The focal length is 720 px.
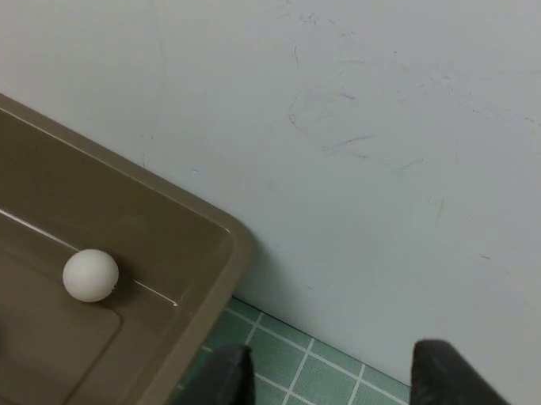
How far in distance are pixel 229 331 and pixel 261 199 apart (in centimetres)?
12.0

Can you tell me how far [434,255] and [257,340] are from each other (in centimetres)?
16.8

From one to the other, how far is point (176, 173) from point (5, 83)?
5.75 inches

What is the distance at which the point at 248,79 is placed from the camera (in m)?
0.468

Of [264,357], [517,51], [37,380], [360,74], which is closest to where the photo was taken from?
[517,51]

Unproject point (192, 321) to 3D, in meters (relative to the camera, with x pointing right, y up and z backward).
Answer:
(-0.051, -0.078, -0.473)

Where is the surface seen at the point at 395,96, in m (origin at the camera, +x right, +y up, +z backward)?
(0.076, 0.065, -0.432)

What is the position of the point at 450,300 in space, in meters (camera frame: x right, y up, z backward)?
(0.134, -0.073, -0.528)

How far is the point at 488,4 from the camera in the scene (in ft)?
1.226

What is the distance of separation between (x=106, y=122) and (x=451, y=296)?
0.288m

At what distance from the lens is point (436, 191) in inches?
18.41

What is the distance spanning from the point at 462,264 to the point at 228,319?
0.200 m

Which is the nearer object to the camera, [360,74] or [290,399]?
[360,74]

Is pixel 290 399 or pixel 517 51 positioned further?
pixel 290 399

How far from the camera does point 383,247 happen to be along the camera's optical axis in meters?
0.520

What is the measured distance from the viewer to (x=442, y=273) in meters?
0.513

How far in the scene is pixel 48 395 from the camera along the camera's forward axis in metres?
0.507

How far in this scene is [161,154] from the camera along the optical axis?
0.546 m

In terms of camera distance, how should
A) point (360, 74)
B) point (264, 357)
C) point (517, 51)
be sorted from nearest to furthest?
point (517, 51) < point (360, 74) < point (264, 357)

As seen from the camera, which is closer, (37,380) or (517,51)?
(517,51)

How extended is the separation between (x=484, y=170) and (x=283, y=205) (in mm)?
155

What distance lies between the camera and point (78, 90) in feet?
1.762

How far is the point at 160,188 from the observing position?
54.2 cm
